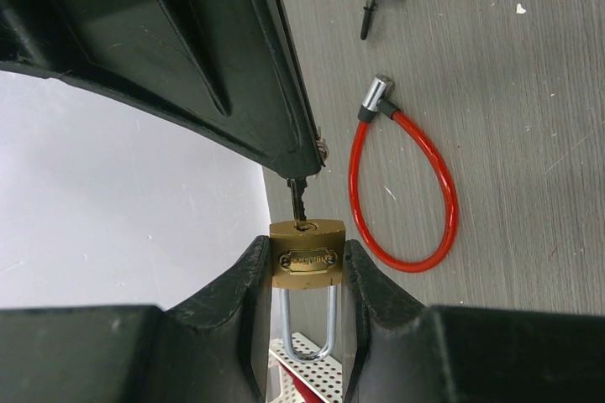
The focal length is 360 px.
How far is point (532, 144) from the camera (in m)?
0.335
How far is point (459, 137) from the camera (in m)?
0.391
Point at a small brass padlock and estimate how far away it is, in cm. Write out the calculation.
Location: (307, 248)
Edge pixels: (306, 221), (310, 288)
Size in pixels = sqrt((310 - 306)**2 + (288 - 221)**2) = 67 px
Physical size ~ 2.6 cm
Distance from the camera = focal length * physical size / size in pixels = 360 * 2.6 / 67 = 14.0 cm
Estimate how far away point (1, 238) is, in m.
0.527
